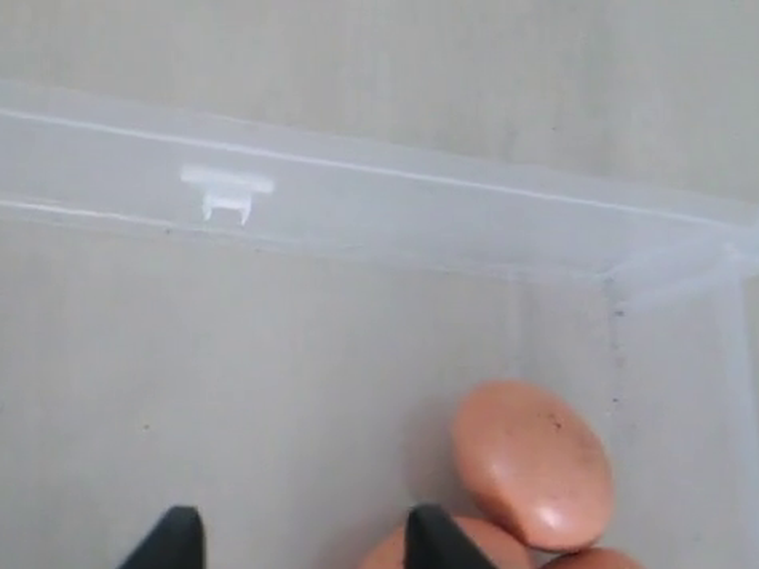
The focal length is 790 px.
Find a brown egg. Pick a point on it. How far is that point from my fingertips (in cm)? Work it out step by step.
Where the fingertips would meet: pixel (313, 560), depth ≈ 12.0 cm
Brown egg: pixel (534, 467), depth ≈ 23.9 cm
Ahead = object depth − fingertip depth = 23.9 − 12.0 = 11.9 cm
Right of the fingertips ≈ 6.6 cm
Down from the fingertips ≈ 0.3 cm
Straight-line distance = √(ahead² + right² + down²) = √(11.9² + 6.6² + 0.3²) = 13.6 cm
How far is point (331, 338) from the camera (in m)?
0.279
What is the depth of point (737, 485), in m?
0.321
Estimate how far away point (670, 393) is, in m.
0.322
